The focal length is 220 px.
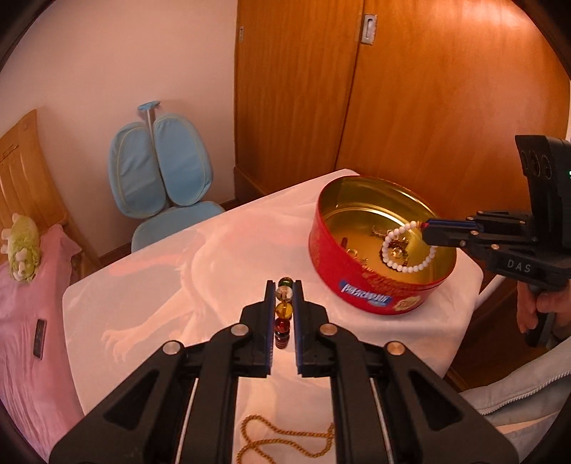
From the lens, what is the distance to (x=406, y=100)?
41.6 cm

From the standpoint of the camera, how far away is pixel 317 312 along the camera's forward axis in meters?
0.09

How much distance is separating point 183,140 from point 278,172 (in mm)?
449

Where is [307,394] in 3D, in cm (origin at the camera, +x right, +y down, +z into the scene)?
(2.9, 19.2, 21.1)

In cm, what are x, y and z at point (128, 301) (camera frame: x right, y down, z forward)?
(-24.3, 10.6, 26.8)

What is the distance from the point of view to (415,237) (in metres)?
0.41

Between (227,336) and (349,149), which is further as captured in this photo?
(349,149)

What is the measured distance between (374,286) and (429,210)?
0.24 m

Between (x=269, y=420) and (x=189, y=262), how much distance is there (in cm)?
26.6

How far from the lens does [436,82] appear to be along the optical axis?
325 mm

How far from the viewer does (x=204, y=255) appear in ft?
1.15

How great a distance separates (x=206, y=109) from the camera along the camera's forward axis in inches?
38.22

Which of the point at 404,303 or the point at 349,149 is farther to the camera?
the point at 349,149

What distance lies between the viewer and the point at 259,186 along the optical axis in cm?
116.3

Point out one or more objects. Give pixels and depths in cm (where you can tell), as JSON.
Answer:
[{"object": "white bracelet", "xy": [407, 251]}, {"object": "white-clothed table", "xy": [160, 285], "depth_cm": 29.8}, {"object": "bead bracelet", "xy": [283, 308]}, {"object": "gold bead necklace", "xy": [281, 437]}, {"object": "pink sheet", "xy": [25, 321]}, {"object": "open red tin", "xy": [357, 285], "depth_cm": 27.5}]

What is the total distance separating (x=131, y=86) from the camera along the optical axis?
63.6 centimetres

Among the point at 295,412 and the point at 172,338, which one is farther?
the point at 172,338

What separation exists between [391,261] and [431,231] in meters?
0.22
